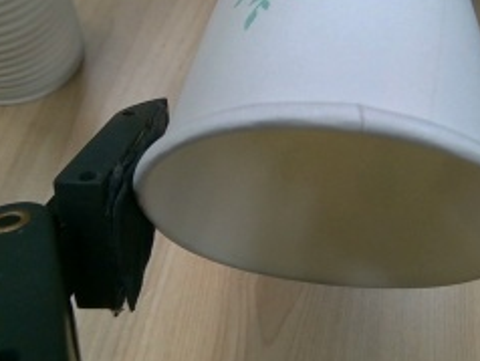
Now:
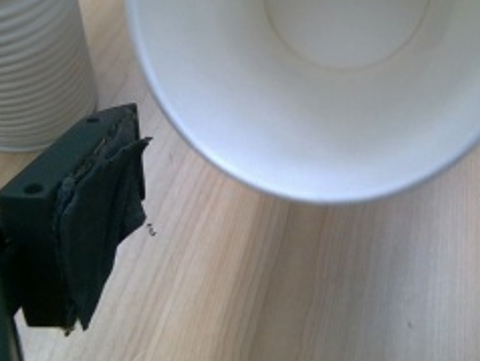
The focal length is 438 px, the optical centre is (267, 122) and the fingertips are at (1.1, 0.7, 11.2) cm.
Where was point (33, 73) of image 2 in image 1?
[15, 19]
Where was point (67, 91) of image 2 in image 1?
[51, 39]
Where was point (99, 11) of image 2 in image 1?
out of view
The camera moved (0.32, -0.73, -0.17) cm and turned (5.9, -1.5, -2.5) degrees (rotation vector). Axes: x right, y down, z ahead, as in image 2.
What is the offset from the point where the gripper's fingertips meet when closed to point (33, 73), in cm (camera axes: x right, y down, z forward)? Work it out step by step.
Match in image 1: (15, 19)
Lens distortion: small, but the shift is too small to rely on once the turn is undone
Depth ~ 18.8 cm
Right of the camera ~ -10.2 cm
Down from the camera ~ -2.1 cm
From the fingertips = (right, down, depth) - fingertips = (-10.2, -2.1, 18.8) - (1.1, 0.7, 11.2) = (-11.3, -2.8, 7.6) cm
Would the fingertips close on that exact spot? no
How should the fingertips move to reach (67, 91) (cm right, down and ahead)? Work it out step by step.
Match in image 1: (51, 39)
Lens distortion: small, but the shift is too small to rely on once the turn is undone
Depth ~ 21.4 cm
Right of the camera = (x - centre x) * depth / focal length = (67 - 267) * 21.4 / 438 = -9.8 cm
Down from the camera = (y - centre y) * depth / focal length = (91 - 122) * 21.4 / 438 = -1.5 cm
From the fingertips = (right, down, depth) - fingertips = (-9.8, -1.5, 21.4) - (1.1, 0.7, 11.2) = (-10.9, -2.2, 10.2) cm
Would the fingertips close on that exact spot? no
